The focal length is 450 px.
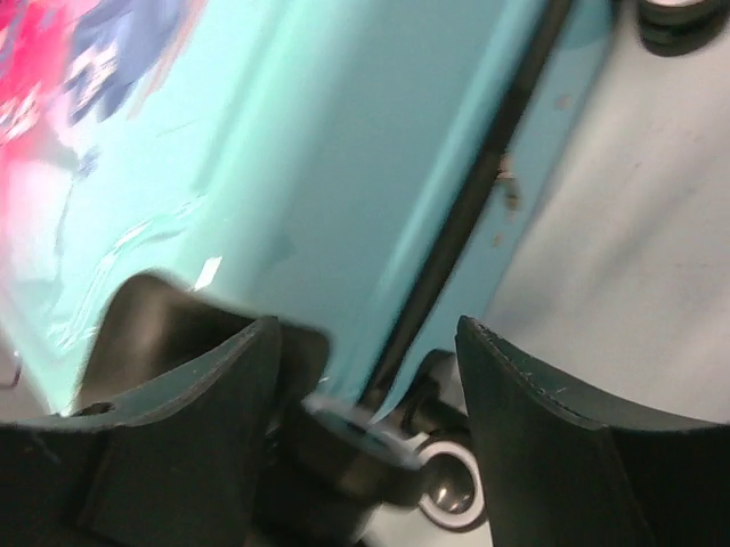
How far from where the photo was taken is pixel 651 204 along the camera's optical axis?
27.1cm

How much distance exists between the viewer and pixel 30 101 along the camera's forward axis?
24.3 centimetres

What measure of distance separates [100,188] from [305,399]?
12.1 centimetres

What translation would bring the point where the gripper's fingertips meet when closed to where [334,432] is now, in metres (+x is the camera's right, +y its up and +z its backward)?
(-0.011, -0.037, -0.004)

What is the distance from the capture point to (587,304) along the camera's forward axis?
10.97 inches

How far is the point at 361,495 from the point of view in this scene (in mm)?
151

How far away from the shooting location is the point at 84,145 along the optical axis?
0.649ft

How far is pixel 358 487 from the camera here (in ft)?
0.496

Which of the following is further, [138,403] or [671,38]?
[671,38]

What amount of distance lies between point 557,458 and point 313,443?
99 millimetres

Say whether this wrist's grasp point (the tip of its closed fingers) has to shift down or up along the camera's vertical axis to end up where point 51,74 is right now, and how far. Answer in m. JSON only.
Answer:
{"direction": "up", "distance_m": 0.124}

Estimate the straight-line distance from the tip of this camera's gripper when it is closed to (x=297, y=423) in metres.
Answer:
0.040

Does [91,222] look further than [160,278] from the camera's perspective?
Yes

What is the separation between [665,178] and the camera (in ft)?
0.886

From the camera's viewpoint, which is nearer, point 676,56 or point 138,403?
point 138,403

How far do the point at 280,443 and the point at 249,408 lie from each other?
43 millimetres

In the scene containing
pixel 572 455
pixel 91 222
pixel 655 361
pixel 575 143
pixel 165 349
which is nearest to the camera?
pixel 572 455

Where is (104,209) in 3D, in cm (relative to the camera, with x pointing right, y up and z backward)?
(-10.7, 2.7, -17.8)

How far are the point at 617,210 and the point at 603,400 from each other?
0.790ft

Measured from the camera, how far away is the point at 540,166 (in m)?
0.285

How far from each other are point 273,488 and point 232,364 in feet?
0.209

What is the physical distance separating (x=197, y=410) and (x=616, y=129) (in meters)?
0.312

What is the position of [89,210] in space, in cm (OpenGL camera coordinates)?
(-11.7, 2.8, -18.4)

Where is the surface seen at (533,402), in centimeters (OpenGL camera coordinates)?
(2.9, -2.3, -8.0)

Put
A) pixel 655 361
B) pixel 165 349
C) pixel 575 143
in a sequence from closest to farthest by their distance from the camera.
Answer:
1. pixel 165 349
2. pixel 655 361
3. pixel 575 143

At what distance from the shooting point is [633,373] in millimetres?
257

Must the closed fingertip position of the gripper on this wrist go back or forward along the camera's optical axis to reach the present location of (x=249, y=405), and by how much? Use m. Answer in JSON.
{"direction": "back", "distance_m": 0.037}
